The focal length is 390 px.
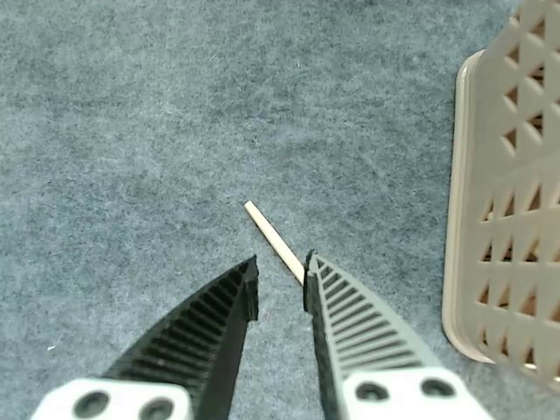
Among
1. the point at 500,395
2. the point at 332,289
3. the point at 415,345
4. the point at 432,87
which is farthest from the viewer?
the point at 432,87

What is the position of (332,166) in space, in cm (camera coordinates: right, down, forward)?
(2.6, -2.1, 18.9)

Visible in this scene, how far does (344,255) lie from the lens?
0.183m

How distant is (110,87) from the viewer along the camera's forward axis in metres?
0.203

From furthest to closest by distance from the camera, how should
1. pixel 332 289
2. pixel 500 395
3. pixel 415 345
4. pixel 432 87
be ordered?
1. pixel 432 87
2. pixel 500 395
3. pixel 332 289
4. pixel 415 345

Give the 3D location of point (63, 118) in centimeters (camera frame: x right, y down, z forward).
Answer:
(-11.0, -4.7, 20.2)

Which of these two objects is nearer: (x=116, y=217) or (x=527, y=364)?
(x=527, y=364)

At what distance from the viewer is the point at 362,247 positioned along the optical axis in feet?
0.600

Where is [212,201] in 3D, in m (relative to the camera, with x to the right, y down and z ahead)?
(-0.032, -0.004, 0.191)

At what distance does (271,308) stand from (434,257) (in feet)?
0.255

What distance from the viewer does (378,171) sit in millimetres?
187

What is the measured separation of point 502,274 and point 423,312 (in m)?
0.053

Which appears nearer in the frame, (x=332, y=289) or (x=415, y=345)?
(x=415, y=345)

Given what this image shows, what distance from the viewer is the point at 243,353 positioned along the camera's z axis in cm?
18.0

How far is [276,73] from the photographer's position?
197mm

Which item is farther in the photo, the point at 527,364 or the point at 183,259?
the point at 183,259

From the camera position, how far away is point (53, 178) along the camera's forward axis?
0.198 meters

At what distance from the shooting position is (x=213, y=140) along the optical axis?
19.5 centimetres

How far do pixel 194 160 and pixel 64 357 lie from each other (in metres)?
0.111

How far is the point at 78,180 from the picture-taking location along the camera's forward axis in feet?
0.647

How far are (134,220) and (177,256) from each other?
28 mm

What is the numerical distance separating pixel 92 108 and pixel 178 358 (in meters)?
0.160

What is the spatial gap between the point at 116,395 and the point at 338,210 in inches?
5.19
